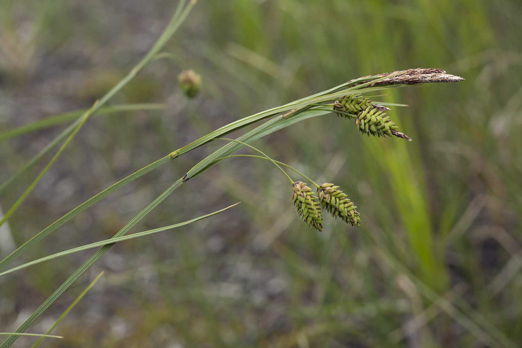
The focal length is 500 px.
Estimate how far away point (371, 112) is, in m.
0.165
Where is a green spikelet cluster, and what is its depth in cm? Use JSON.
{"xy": [367, 116], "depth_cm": 16.5}
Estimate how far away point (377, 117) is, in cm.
16.3
